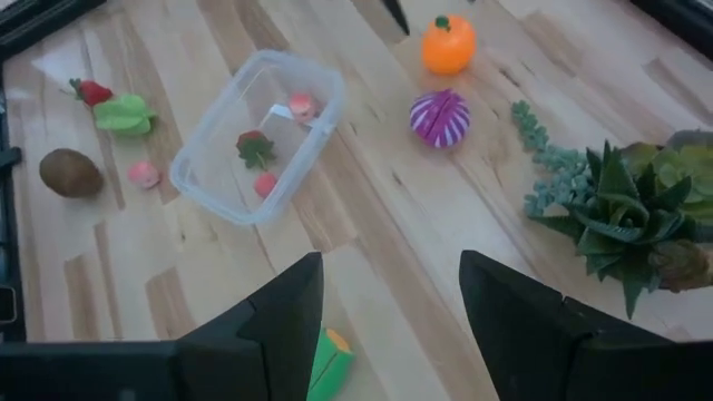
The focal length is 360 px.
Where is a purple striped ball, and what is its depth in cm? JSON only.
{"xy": [439, 110], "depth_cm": 32.1}
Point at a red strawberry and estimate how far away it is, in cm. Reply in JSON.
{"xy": [93, 94], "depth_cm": 46.3}
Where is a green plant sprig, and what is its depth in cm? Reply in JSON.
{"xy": [568, 188], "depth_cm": 26.3}
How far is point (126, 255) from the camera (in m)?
0.391
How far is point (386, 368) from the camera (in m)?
0.298
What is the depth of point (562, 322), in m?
0.063
